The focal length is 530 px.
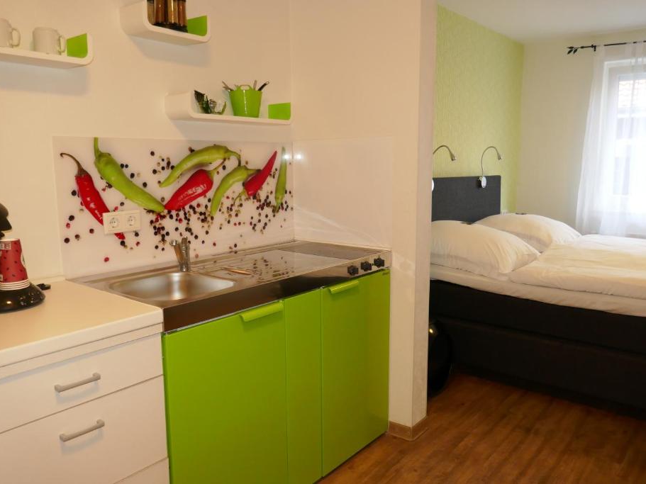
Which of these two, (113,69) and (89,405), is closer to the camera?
(89,405)

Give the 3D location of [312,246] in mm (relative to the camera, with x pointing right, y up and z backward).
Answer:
(-55, -22, -2746)

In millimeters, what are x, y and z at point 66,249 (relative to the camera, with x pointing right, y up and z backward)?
(-930, -28, -1936)

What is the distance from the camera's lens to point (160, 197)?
88.3 inches

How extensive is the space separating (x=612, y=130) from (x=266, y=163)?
3.53m

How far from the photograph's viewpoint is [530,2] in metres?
3.76

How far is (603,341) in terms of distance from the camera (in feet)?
9.00

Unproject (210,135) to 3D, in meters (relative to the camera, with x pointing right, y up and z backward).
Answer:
(-0.51, 0.48, -2.41)

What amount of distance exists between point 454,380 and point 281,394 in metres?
1.60

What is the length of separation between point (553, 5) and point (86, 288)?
145 inches

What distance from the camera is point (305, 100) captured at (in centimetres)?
275

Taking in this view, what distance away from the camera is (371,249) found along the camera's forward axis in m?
2.55

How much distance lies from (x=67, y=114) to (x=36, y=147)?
6.4 inches

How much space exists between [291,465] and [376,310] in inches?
30.9

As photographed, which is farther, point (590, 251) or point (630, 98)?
point (630, 98)

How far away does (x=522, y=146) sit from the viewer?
5.38 m

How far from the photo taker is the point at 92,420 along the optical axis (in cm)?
142

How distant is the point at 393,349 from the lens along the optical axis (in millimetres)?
2593

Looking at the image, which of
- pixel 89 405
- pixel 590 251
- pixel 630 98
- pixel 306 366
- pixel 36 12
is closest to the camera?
pixel 89 405

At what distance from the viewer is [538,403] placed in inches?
117

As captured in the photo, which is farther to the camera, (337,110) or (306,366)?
(337,110)

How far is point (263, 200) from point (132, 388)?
138 centimetres

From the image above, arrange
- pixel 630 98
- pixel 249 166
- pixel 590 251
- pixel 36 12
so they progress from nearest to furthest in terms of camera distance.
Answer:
pixel 36 12
pixel 249 166
pixel 590 251
pixel 630 98
